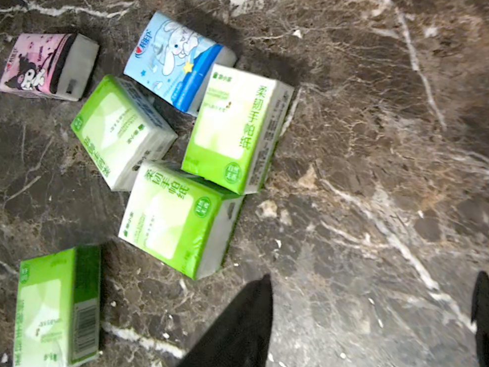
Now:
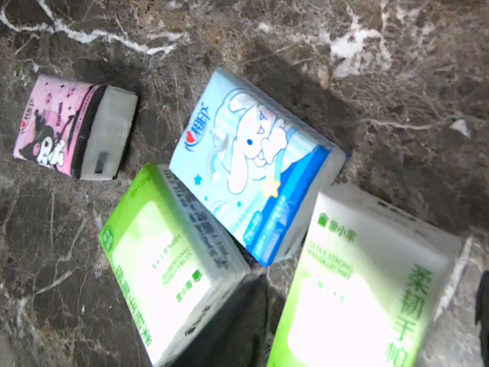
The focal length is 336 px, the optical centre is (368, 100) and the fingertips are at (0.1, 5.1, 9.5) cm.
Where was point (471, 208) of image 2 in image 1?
[301, 73]
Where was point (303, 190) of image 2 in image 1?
[207, 66]
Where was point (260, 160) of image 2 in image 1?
[182, 54]
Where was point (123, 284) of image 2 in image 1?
[89, 146]
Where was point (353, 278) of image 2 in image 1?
[229, 99]
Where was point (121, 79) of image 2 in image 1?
[86, 35]
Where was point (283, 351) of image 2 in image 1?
[192, 146]
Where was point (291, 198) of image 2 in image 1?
[200, 71]
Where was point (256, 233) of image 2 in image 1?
[178, 93]
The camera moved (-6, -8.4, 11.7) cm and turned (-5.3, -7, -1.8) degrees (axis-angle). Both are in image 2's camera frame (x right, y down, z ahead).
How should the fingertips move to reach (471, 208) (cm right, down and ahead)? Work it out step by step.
Match in image 1: (301, 73)
Lens distortion: small
Corrected for the turn = (301, 73) rotated by (5.3, 7, 1.8) degrees = (344, 41)
Disparity in y = 41 − 208 = -167 px
Pixels from centre = 41 − 100 = -59 px
Depth = (focal length × move down − pixels from centre × move ahead) / disparity = (336 × (-8.4) − (-59) × 11.7) / (-167) = (-2822.4 − (-690.3)) / (-167) = -2132.1 / (-167) = 12.8 cm
Right of the camera ≈ 4.0 cm
Down from the camera ≈ 3.8 cm
Offset = (right, down, depth) − fingertips = (4.0, 3.8, 12.8) − (0.1, 5.1, 9.5) = (3.9, -1.3, 3.3) cm
Between the fingers? no
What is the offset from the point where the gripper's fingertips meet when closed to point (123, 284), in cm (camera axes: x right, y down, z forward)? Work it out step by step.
Match in image 1: (89, 146)
Lens distortion: small
Corrected for the turn = (89, 146) rotated by (5.3, 7, 1.8) degrees = (153, 105)
Disparity in y = 105 − 284 = -179 px
Pixels from centre = 105 − 100 = 5 px
Depth = (focal length × move down − pixels from centre × move ahead) / disparity = (336 × (-8.4) − 5 × 11.7) / (-179) = (-2822.4 − 58.5) / (-179) = -2880.9 / (-179) = 16.1 cm
Right of the camera ≈ -11.8 cm
Down from the camera ≈ 8.2 cm
Offset = (right, down, depth) − fingertips = (-11.8, 8.2, 16.1) − (0.1, 5.1, 9.5) = (-11.9, 3.1, 6.6) cm
Between the fingers? no
